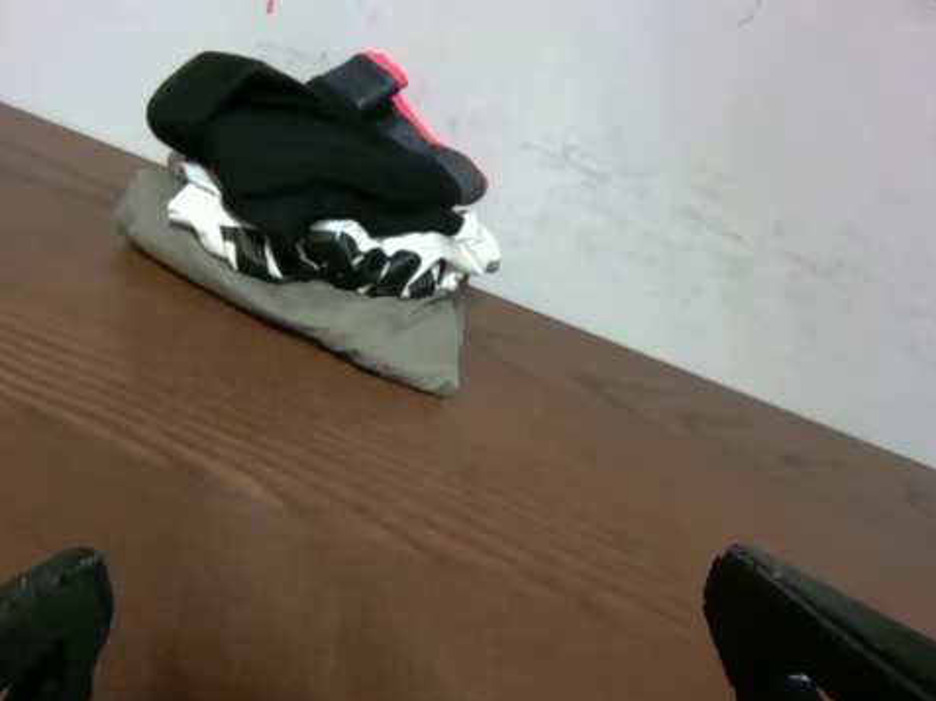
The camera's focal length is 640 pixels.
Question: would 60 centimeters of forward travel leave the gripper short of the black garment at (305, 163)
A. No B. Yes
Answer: A

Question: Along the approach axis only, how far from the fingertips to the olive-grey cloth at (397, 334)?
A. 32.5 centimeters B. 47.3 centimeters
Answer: A

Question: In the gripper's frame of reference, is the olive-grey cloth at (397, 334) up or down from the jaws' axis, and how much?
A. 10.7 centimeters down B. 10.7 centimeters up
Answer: A

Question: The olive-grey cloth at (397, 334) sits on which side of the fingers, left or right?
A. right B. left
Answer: B

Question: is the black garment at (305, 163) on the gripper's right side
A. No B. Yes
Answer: A

